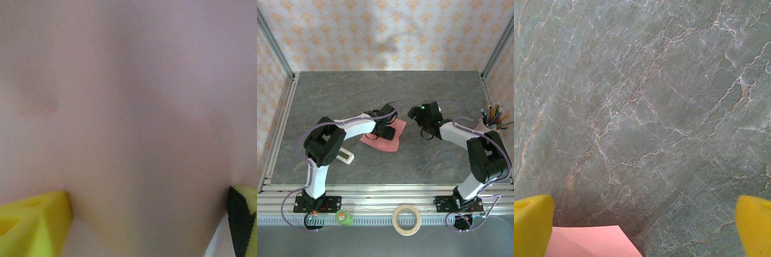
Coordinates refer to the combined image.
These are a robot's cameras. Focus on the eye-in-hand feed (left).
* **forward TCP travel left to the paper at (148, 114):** 11 millimetres.
